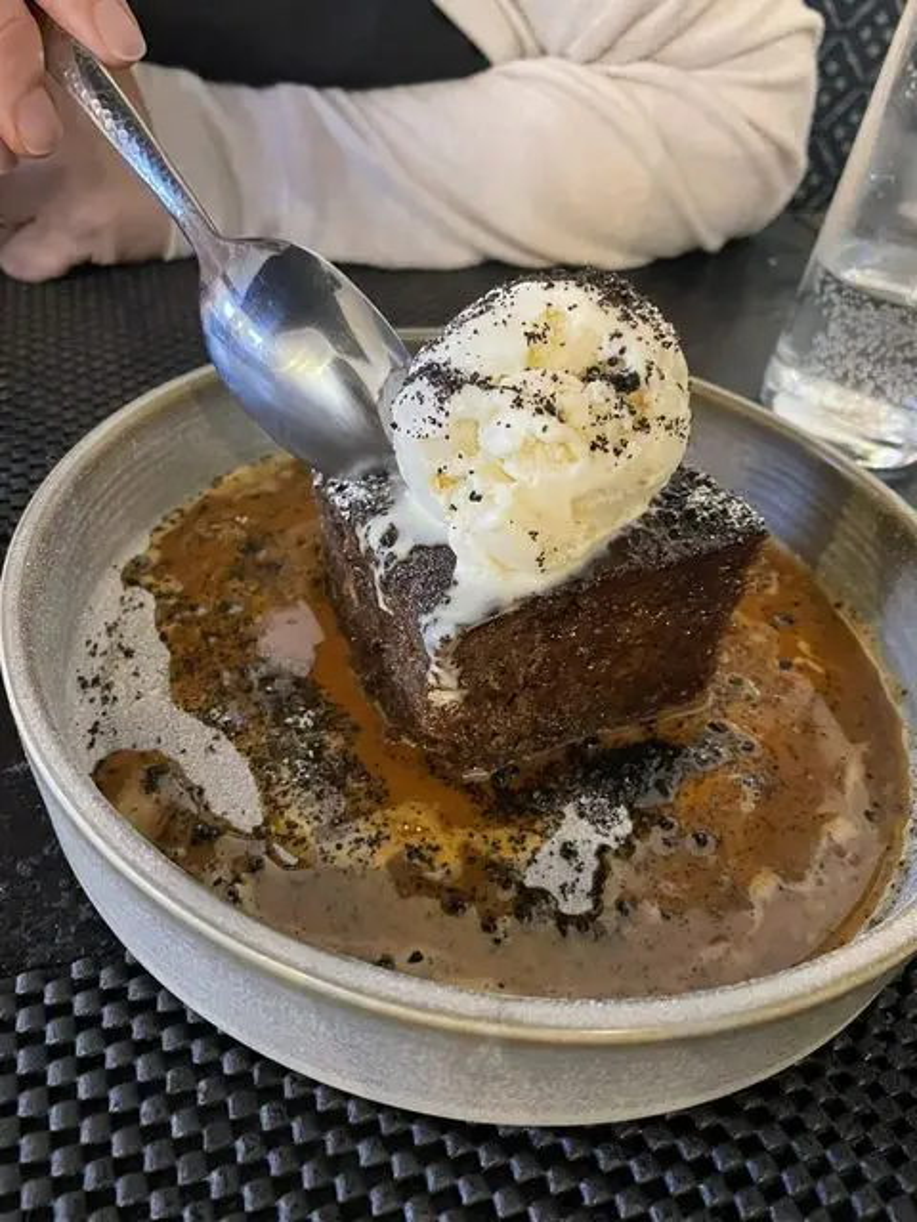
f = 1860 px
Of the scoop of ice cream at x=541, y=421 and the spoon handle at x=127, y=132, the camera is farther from the spoon handle.
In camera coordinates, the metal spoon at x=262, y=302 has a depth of 37.3 centimetres.
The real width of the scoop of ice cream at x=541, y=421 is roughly 5.5 centimetres.
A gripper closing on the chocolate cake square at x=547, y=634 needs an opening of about 6.0 centimetres.
